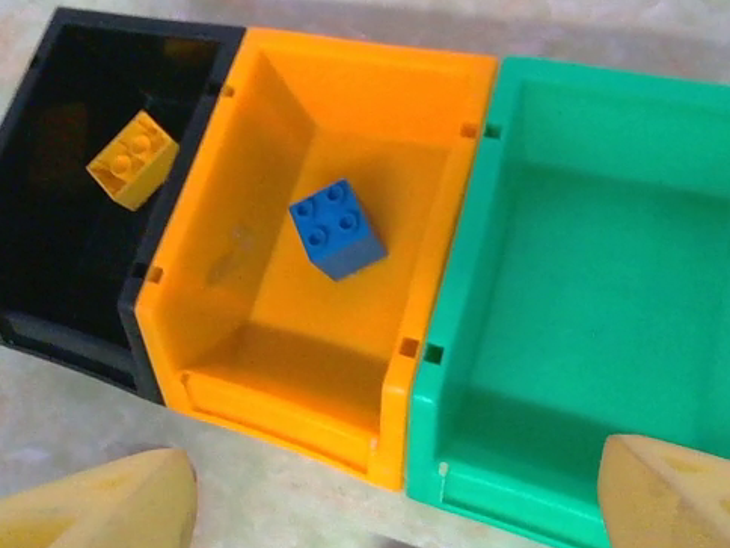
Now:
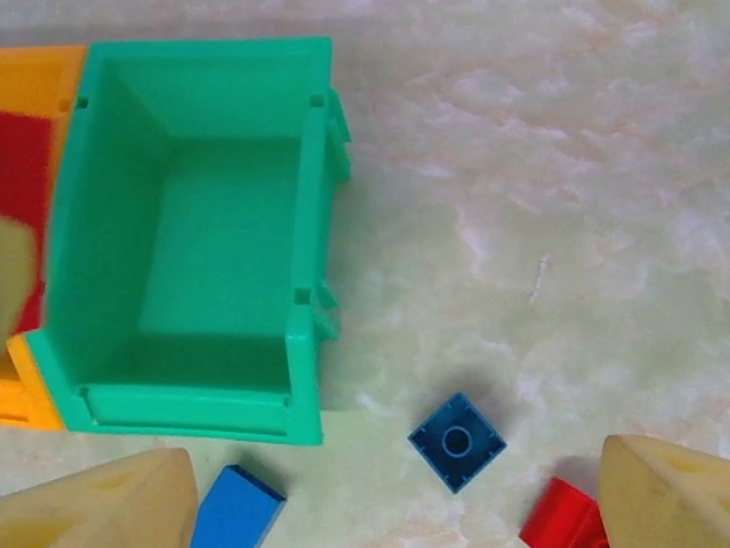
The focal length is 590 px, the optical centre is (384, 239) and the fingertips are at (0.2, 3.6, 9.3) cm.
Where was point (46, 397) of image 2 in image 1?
[399, 459]
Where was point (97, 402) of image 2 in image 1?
[452, 480]
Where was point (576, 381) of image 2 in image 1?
out of view
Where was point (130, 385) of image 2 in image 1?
[490, 472]
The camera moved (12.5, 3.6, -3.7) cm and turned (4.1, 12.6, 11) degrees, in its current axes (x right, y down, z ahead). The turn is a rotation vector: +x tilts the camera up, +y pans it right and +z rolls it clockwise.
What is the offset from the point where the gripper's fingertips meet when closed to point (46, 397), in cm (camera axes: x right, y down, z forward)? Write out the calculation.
Match in image 1: (399, 459)
Lens distortion: small
Without the rotation = (399, 459) rotated by (-4.1, -12.6, -11) degrees = (315, 517)
Shift in x = 315 - 46 = 269 px
Pixels from centre = 315 - 384 = -69 px
Depth = (focal length * move right - pixels from centre * move ahead) / shift = (590 * 12.5 - (-69) * (-3.7)) / 269 = (7375 - 255.3) / 269 = 7119.7 / 269 = 26.5 cm
Right of the camera ~ -15.4 cm
Down from the camera ~ 7.2 cm
Offset = (right, down, depth) - fingertips = (-15.4, 7.2, 26.5) - (0.2, 3.6, 9.3) = (-15.6, 3.6, 17.2) cm
If I closed now, would that point be between the fingertips? no
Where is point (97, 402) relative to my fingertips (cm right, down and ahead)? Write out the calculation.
Match in image 1: (452, 480)
Lens distortion: small
Without the rotation = (452, 480) rotated by (-4.1, -12.6, -11) degrees = (373, 523)
Shift in x = 373 - 97 = 276 px
Pixels from centre = 373 - 384 = -11 px
Depth = (focal length * move right - pixels from centre * move ahead) / shift = (590 * 12.5 - (-11) * (-3.7)) / 276 = (7375 - 40.7) / 276 = 7334.3 / 276 = 26.6 cm
Right of the camera ~ -13.1 cm
Down from the camera ~ 7.4 cm
Offset = (right, down, depth) - fingertips = (-13.1, 7.4, 26.6) - (0.2, 3.6, 9.3) = (-13.3, 3.8, 17.3) cm
If I closed now, would that point be between the fingertips? no
